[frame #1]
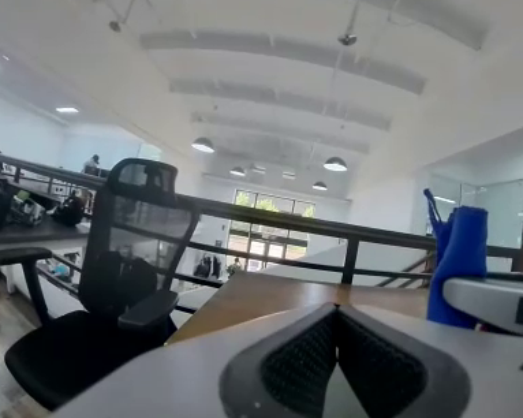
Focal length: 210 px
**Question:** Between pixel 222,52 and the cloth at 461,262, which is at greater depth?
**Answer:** Pixel 222,52.

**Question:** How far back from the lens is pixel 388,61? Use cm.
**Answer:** 242cm.

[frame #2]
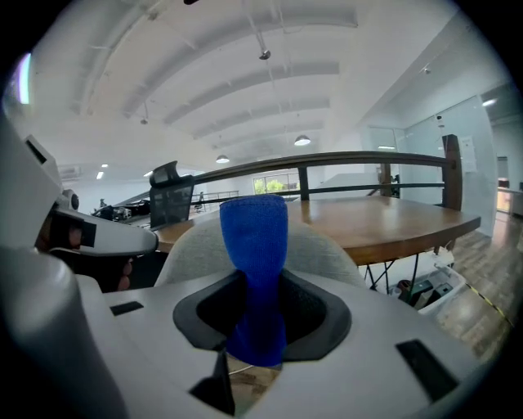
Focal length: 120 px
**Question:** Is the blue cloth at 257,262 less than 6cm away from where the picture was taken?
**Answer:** No.

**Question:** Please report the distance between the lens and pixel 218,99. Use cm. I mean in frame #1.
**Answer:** 472cm.

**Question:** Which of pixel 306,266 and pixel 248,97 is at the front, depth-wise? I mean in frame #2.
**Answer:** Pixel 306,266.

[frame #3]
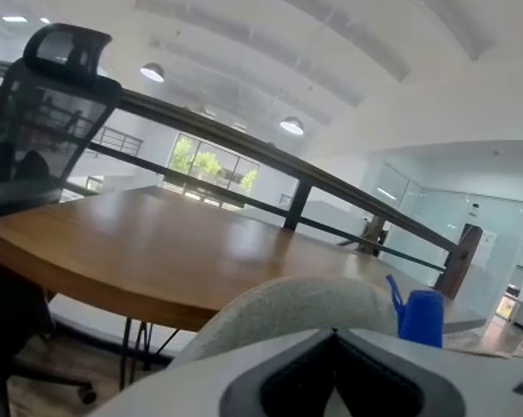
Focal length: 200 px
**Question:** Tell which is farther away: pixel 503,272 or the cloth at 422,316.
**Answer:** Pixel 503,272.

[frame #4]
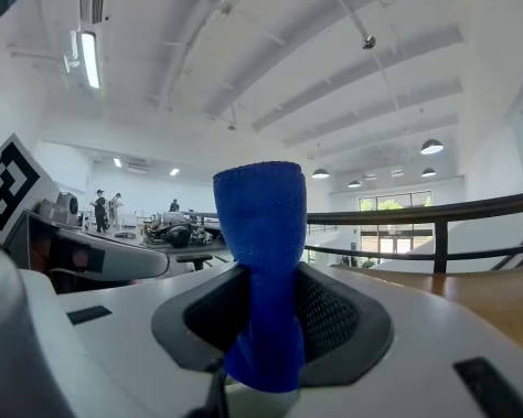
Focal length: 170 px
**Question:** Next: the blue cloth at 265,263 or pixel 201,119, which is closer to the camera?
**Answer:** The blue cloth at 265,263.

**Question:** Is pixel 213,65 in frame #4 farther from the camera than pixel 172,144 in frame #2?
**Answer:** No.

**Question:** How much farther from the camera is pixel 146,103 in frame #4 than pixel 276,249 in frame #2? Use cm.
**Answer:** 291cm.

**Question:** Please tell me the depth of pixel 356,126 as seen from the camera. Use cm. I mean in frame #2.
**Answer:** 221cm.

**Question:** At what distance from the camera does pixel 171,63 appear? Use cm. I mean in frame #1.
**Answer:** 381cm.

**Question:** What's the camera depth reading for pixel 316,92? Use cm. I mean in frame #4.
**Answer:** 302cm.

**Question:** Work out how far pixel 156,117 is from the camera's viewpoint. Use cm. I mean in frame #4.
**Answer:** 322cm.

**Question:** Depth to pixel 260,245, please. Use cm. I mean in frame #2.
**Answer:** 9cm.

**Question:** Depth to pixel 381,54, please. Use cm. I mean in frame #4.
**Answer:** 175cm.

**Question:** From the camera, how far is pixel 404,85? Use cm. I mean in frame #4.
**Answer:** 221cm.

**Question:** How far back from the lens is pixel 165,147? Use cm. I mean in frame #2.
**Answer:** 343cm.

